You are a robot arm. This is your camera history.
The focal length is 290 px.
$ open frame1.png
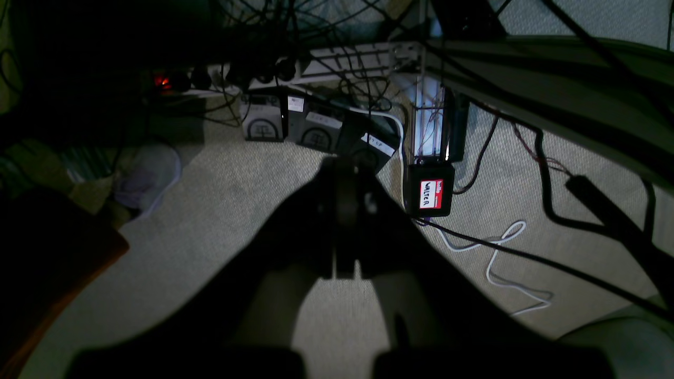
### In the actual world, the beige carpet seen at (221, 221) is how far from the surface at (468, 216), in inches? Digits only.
29

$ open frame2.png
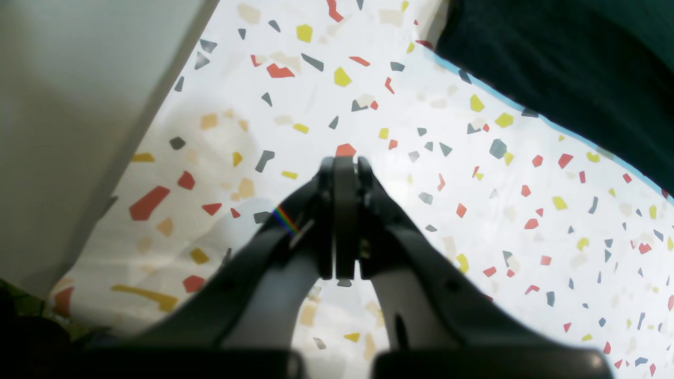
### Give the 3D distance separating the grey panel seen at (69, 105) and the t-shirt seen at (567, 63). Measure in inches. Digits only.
14

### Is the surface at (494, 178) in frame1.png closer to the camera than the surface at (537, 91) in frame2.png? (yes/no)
No.

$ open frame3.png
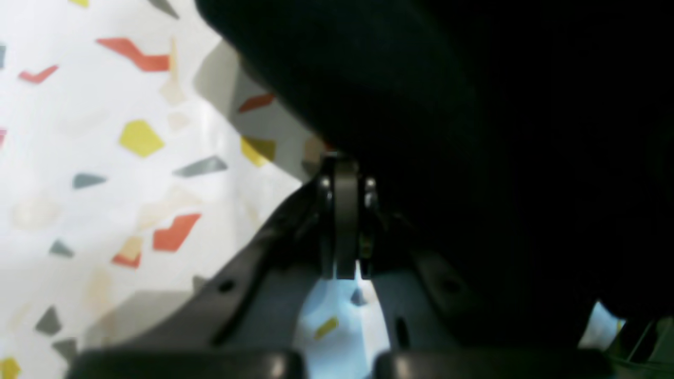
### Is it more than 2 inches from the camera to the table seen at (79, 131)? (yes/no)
Yes.

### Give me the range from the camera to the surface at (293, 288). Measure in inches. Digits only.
3

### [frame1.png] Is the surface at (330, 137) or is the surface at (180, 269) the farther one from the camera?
surface at (180, 269)

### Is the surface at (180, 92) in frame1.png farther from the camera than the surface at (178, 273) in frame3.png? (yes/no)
Yes.

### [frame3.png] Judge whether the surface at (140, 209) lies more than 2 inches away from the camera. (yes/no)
Yes.

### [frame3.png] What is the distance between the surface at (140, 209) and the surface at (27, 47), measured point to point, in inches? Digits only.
2

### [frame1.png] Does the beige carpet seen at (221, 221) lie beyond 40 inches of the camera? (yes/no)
No.

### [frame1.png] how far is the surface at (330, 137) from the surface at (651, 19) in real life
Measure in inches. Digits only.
33

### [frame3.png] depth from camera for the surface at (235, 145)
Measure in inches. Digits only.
4

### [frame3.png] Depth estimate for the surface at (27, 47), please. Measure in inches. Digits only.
3

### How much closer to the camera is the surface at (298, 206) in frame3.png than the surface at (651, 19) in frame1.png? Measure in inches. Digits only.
23

